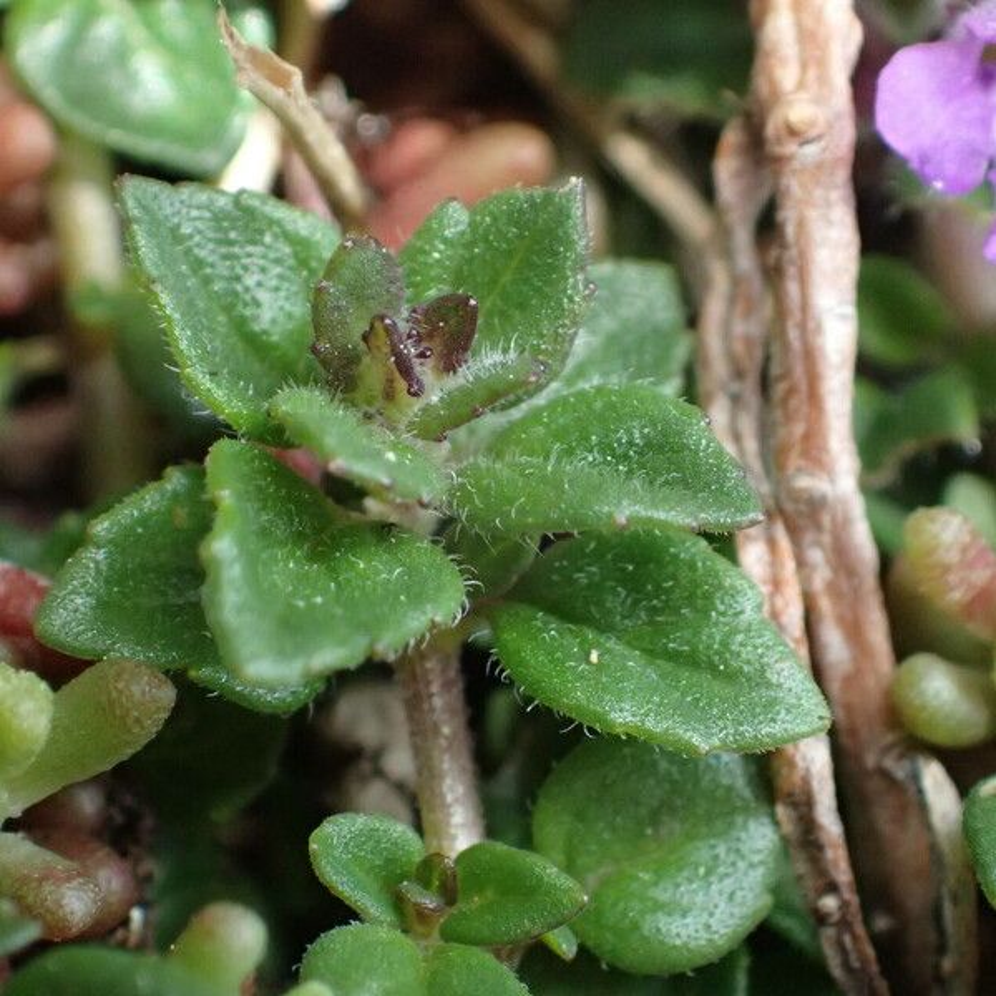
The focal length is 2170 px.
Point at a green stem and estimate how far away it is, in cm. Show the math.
Pixel: (92, 344)
Edges: (75, 135), (115, 493)
Size in the image = √((115 - 75)² + (493 - 135)²) = 360 px
True size ≈ 1.1 cm
Distance from the camera = focal length × true size / size in the image = 2170 × 1.1 / 360 = 6.6 cm
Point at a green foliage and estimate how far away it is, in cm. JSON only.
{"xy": [654, 646], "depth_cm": 4.7}
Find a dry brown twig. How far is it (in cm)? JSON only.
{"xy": [301, 123], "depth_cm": 5.5}
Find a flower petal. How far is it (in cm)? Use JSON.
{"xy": [938, 112], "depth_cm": 5.3}
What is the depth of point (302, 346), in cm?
4.9
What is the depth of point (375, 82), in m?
0.07
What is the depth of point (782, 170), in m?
0.05
